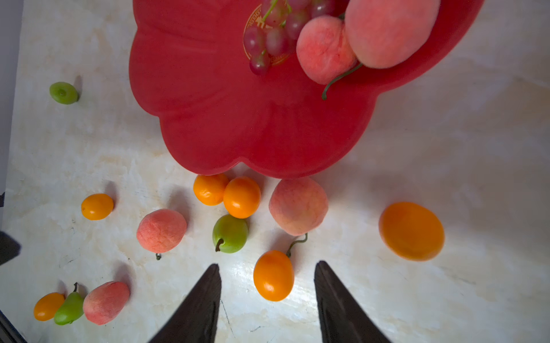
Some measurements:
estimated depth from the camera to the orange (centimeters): 14
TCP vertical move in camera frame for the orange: down
